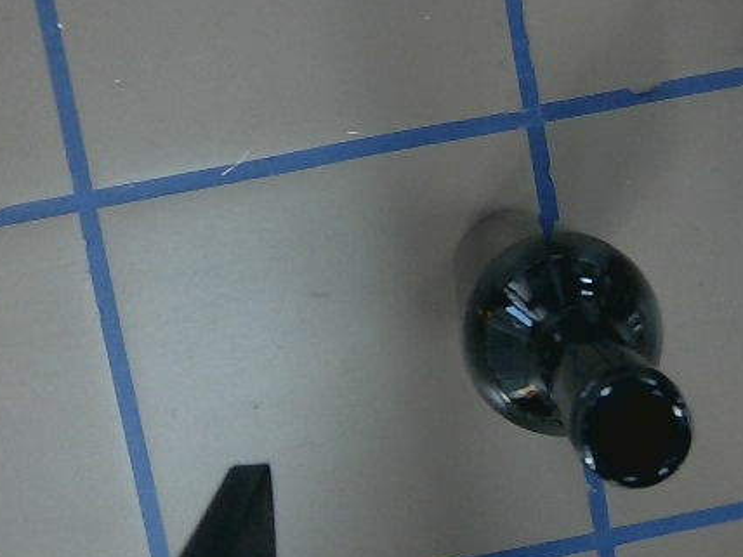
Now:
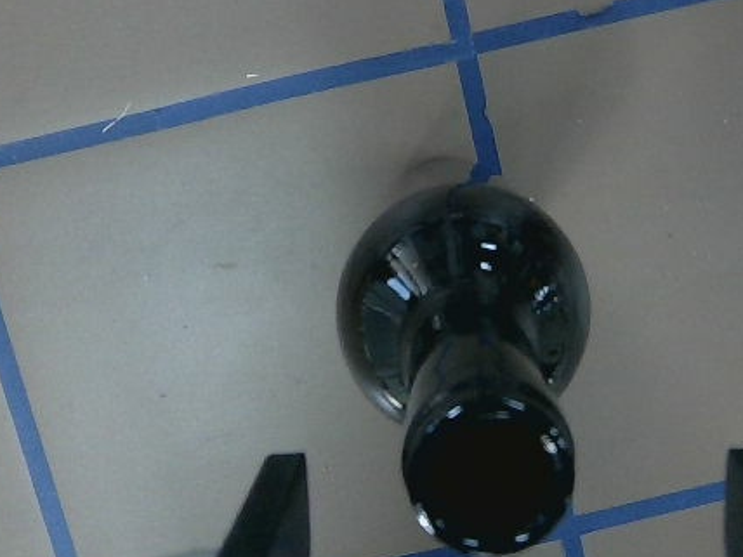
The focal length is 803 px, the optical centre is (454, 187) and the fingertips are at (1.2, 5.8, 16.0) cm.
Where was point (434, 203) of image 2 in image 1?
[537, 246]
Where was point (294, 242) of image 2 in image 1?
[379, 276]
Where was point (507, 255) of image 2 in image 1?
[601, 287]
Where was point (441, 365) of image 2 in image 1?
[578, 363]
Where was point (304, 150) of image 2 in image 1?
[392, 197]
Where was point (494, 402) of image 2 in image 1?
[634, 380]
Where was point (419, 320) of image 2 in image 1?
[542, 335]
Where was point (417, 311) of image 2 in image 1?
[540, 329]
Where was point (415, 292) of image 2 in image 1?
[533, 316]
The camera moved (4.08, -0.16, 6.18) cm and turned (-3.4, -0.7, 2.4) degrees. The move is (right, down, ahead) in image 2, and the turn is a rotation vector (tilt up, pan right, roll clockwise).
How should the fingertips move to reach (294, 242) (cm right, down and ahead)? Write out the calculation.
In image 1: (379, 276)
Lens distortion: small
With the camera's turn undone = (379, 276) rotated by (3.4, 0.7, -2.4) degrees = (392, 231)
Parallax in x = 392 − 294 = 98 px
Pixels from centre = 392 − 454 = -62 px
Depth = (focal length × move right − pixels from centre × move ahead) / parallax = (803 × 4.08 − (-62) × 6.18) / 98 = (3276.24 − (-383.16)) / 98 = 3659.4 / 98 = 37.3 cm
Right of the camera = (x − centre x) × depth / focal length = (294 − 454) × 37.3 / 803 = -7.4 cm
Down from the camera = (y − centre y) × depth / focal length = (242 − 187) × 37.3 / 803 = 2.6 cm
From the fingertips = (right, down, depth) − fingertips = (-7.4, 2.6, 37.3) − (1.2, 5.8, 16.0) = (-8.6, -3.2, 21.3) cm
Would closing now pinch that exact spot? no
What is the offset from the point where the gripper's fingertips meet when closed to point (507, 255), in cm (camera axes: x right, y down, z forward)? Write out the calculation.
In image 1: (601, 287)
Lens distortion: small
With the camera's turn undone = (601, 287) rotated by (3.4, 0.7, -2.4) degrees = (613, 233)
Parallax in x = 613 − 507 = 106 px
Pixels from centre = 613 − 454 = 159 px
Depth = (focal length × move right − pixels from centre × move ahead) / parallax = (803 × 4.08 − 159 × 6.18) / 106 = (3276.24 − 982.62) / 106 = 2293.62 / 106 = 21.6 cm
Right of the camera = (x − centre x) × depth / focal length = (507 − 454) × 21.6 / 803 = 1.4 cm
Down from the camera = (y − centre y) × depth / focal length = (255 − 187) × 21.6 / 803 = 1.8 cm
From the fingertips = (right, down, depth) − fingertips = (1.4, 1.8, 21.6) − (1.2, 5.8, 16.0) = (0.2, -4.0, 5.6) cm
Would closing now pinch that exact spot? no
